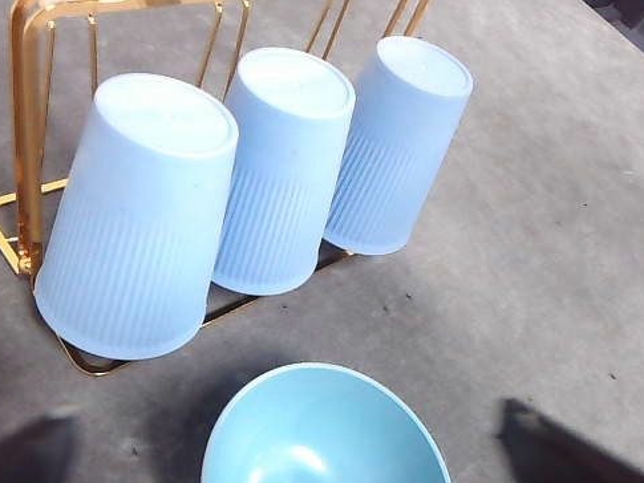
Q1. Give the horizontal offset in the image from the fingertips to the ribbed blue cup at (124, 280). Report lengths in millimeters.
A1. left: 70 mm

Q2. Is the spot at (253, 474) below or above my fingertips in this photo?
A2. below

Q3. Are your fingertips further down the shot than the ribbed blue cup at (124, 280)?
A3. yes

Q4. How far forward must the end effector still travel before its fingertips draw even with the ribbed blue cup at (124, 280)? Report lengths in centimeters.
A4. ~13 cm

